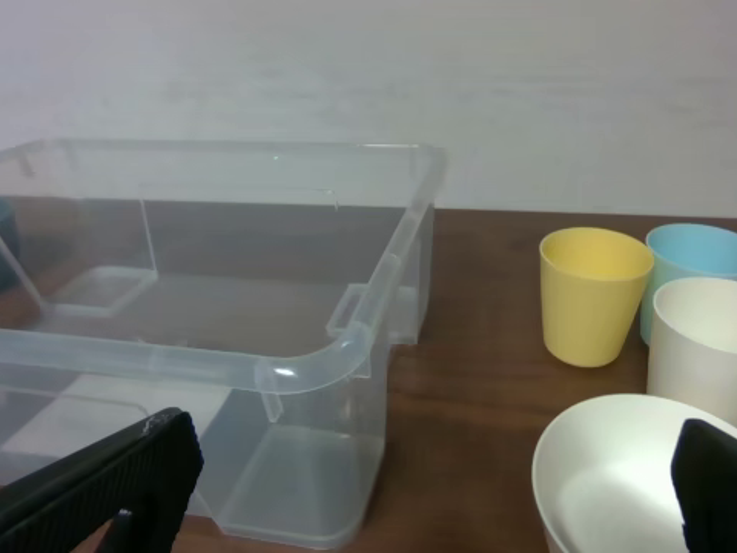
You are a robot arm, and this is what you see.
Input: For alignment with the yellow cup near x=598, y=261, what lateral step should the arm take?
(A) right: 122 mm (B) left: 122 mm
Output: (A) right: 122 mm
Input: fingertips to the container near x=215, y=297 under 200 mm?
(A) Yes (B) No
Output: (B) No
Input: fingertips to the yellow cup near x=598, y=261, forward component along the tool axis only?
(A) 121 mm (B) 574 mm (C) 263 mm
Output: (C) 263 mm
Input: In this picture, the blue cup near x=700, y=251 is left of the gripper or right?
(A) left (B) right
Output: (B) right
Input: If the end effector travels 570 mm straight along where it's pointed, does it stop short of the blue cup near x=700, y=251?
(A) No (B) Yes
Output: (A) No
